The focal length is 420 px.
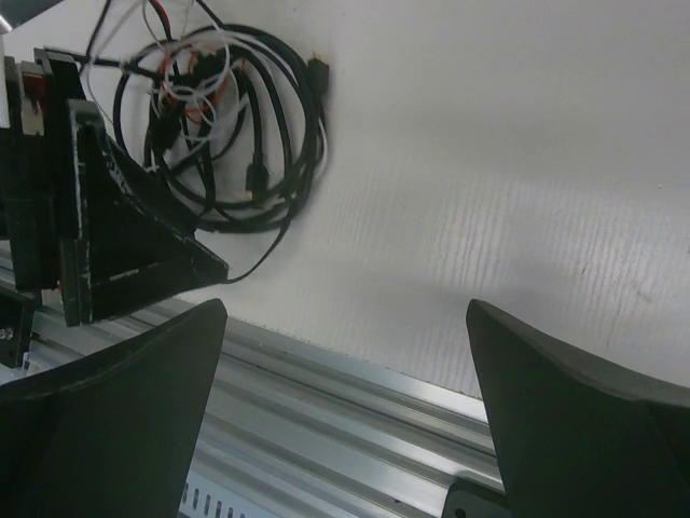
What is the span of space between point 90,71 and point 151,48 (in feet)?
0.239

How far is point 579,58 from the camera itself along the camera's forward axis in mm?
216

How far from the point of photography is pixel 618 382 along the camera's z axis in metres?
0.078

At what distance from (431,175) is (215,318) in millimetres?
158

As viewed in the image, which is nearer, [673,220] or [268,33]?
[673,220]

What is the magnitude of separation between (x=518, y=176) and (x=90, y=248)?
8.47 inches

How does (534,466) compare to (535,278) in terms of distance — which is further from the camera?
(535,278)

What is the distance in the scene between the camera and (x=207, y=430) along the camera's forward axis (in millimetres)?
315

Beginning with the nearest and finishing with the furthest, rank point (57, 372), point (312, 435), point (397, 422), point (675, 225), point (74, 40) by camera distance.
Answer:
point (57, 372), point (675, 225), point (397, 422), point (312, 435), point (74, 40)

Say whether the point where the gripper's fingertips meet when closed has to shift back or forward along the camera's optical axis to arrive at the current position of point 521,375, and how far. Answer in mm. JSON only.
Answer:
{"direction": "back", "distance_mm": 46}

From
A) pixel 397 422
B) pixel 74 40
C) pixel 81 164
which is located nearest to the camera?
pixel 81 164

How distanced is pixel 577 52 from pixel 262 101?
0.629 feet

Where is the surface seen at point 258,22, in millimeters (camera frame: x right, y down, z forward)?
(-61, -167, 288)

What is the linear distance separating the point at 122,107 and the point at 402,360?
297mm

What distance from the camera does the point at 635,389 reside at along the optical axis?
0.241ft

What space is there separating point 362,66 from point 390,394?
0.205 metres

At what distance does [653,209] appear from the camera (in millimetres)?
207

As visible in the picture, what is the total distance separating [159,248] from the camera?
214 mm

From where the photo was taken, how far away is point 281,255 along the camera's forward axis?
11.31 inches

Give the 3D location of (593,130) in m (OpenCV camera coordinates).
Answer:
(0.128, -0.069, 0.215)

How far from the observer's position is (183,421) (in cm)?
11.5

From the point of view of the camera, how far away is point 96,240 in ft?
0.613

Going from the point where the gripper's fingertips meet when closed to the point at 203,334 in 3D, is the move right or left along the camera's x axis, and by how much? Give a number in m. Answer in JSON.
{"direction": "left", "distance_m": 0.043}

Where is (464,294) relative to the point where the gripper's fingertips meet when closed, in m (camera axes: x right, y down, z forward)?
(0.069, -0.001, 0.093)

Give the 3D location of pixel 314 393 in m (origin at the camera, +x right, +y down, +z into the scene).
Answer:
(-0.022, 0.087, 0.283)

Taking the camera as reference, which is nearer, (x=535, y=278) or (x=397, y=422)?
(x=535, y=278)

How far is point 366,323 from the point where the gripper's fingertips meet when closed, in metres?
0.119
